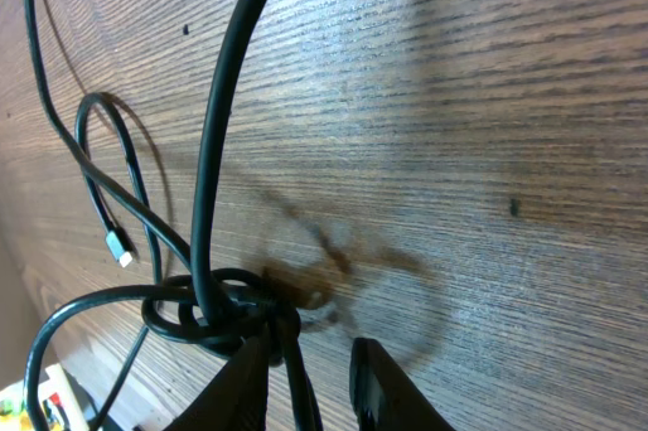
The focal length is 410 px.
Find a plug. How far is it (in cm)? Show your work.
Position in the image: (119, 243)
Edge pixels: (111, 229), (128, 262)
Apparent size = sqrt((128 - 111)^2 + (262 - 229)^2) = 37 px
True size ≈ 2.7 cm
Depth = focal length * true size / apparent size = 410 * 2.7 / 37 = 29.9 cm
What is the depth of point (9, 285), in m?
0.735
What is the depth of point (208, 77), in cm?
16.5
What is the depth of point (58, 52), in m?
0.260
